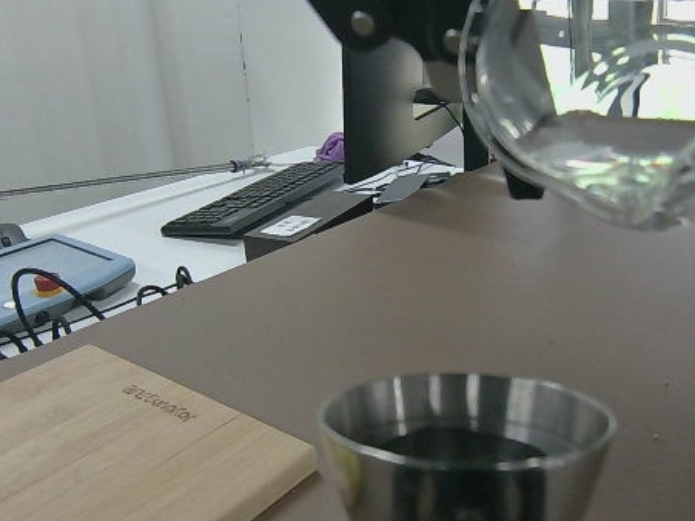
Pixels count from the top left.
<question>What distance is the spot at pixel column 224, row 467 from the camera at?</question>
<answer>It's roughly 412 mm from the lens.</answer>
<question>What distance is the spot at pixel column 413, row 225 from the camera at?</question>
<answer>It's roughly 854 mm from the lens.</answer>
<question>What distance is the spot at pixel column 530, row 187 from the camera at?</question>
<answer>It's roughly 176 mm from the lens.</answer>
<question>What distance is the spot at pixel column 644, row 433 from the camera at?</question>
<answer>It's roughly 439 mm from the lens.</answer>
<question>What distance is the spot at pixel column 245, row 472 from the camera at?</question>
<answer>It's roughly 406 mm from the lens.</answer>
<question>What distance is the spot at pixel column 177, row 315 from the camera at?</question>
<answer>It's roughly 652 mm from the lens.</answer>
